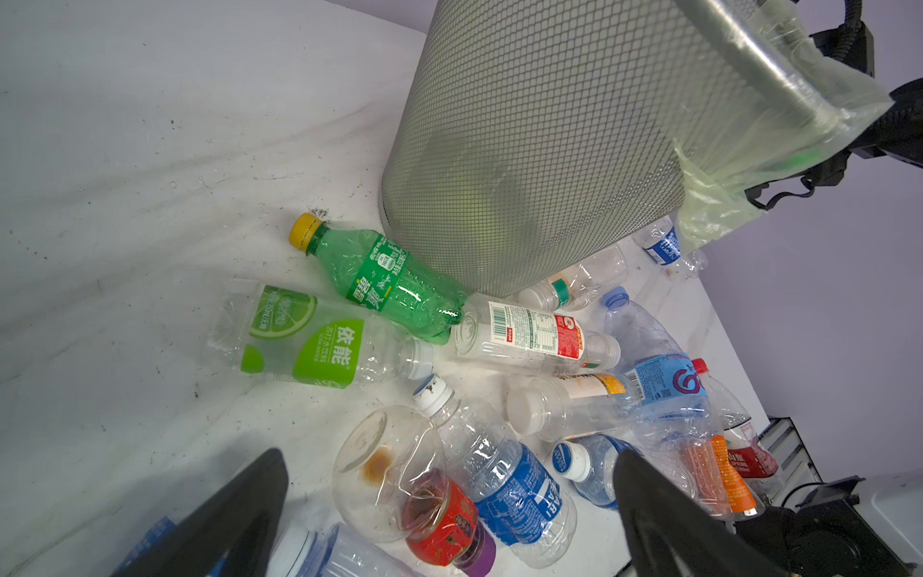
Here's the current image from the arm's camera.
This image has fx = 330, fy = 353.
(1) Someone meant to say 'the left one' of the blue Pocari Sweat bottle located at (524,508) and the yellow cap located at (309,223), as the camera sees them, but said 'the right one' by mistake. Which did they intend, the blue Pocari Sweat bottle located at (524,508) or the yellow cap located at (309,223)? Answer in JSON.
Solution: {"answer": "the yellow cap"}
(2) Suppose the arm on whichever side of the frame is closer handles the yellow cap located at (309,223). Is that the left-side arm? Answer in JSON.
Solution: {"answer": "yes"}
